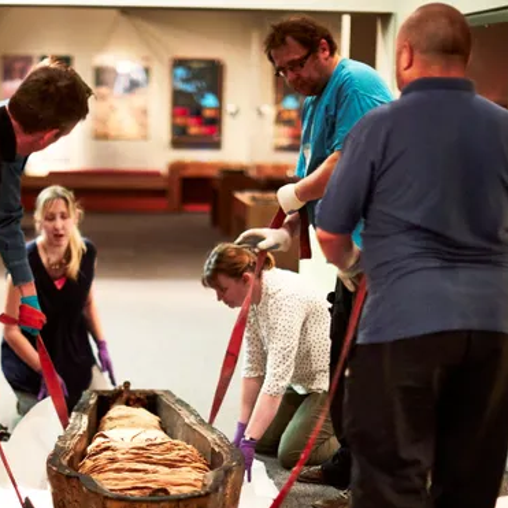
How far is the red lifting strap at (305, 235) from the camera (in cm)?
429.3
